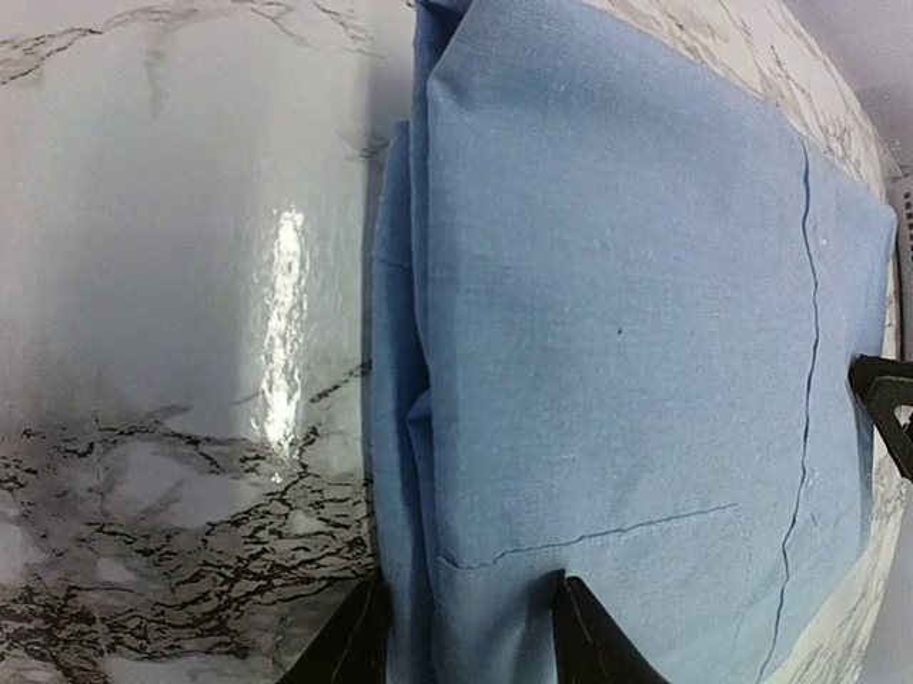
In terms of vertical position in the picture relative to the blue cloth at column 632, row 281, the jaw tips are further down.
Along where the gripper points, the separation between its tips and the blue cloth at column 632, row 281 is 32 mm.
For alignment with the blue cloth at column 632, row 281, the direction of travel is right.
